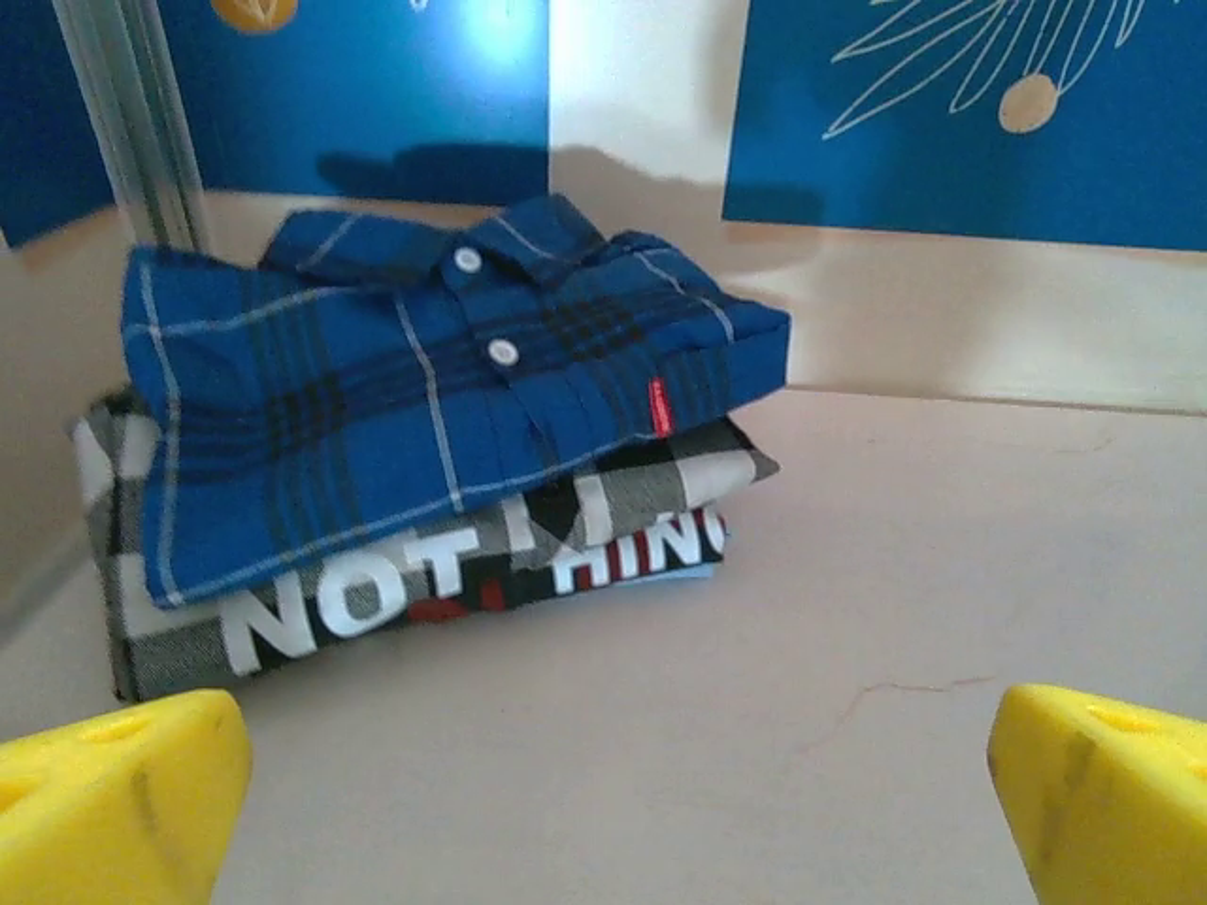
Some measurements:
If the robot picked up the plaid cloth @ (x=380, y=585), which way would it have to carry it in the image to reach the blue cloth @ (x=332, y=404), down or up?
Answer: up
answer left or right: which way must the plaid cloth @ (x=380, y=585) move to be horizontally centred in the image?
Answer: right
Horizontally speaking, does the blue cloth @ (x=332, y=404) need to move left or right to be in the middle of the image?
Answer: right
